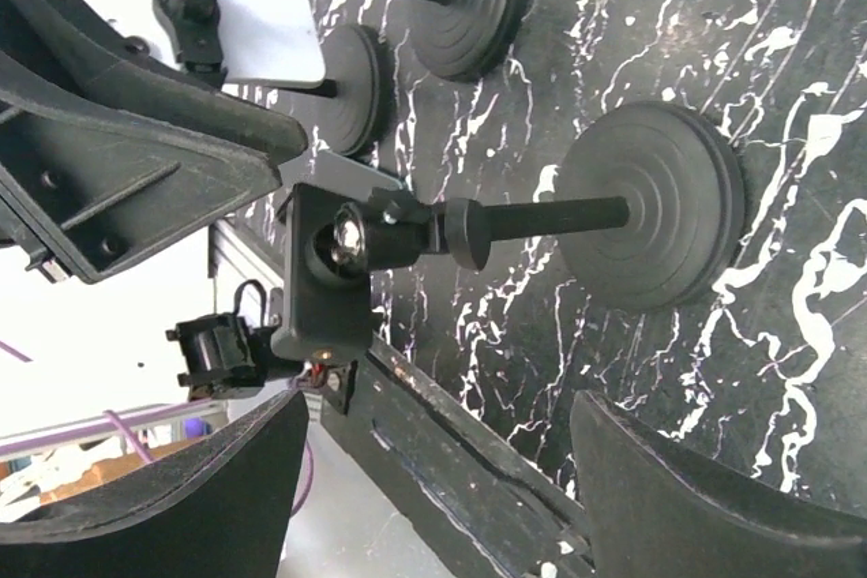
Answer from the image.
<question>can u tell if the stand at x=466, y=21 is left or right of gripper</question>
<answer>right</answer>
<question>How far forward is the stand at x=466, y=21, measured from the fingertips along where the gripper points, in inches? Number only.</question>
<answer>13</answer>
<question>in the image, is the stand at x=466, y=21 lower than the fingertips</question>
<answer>no</answer>
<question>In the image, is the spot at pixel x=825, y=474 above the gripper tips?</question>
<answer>no</answer>
